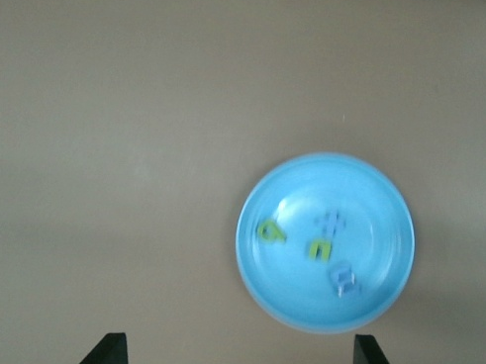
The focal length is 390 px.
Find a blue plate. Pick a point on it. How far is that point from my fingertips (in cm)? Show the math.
Where the fingertips would meet: pixel (240, 355), depth ≈ 16.4 cm
Blue plate: pixel (326, 240), depth ≈ 45.2 cm
Ahead = object depth − fingertip depth = 45.2 − 16.4 = 28.8 cm
Right of the fingertips ≈ 8.3 cm
Down from the fingertips ≈ -2.7 cm
Straight-line distance = √(ahead² + right² + down²) = √(28.8² + 8.3² + (-2.7)²) = 30.1 cm
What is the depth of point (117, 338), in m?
0.142
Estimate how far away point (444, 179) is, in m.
0.441
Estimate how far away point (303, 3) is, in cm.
45.0
